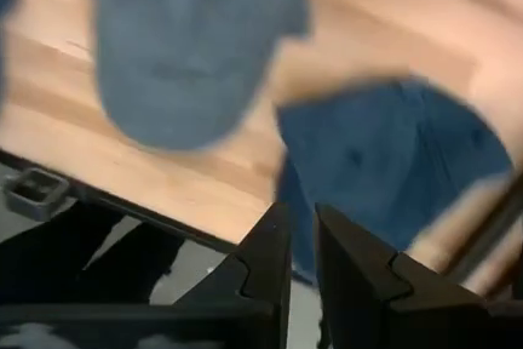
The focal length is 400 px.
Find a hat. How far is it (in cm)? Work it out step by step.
Location: (389, 165)
Opposite edges: (281, 198), (497, 138)
Apparent span = √((497 - 281)² + (198 - 138)²) = 224 px
Actual span ≈ 20.3 cm
Depth = focal length × actual span / apparent span = 400 × 20.3 / 224 = 36.2 cm
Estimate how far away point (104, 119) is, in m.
0.40
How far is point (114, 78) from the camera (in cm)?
33.8
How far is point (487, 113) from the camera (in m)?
0.34
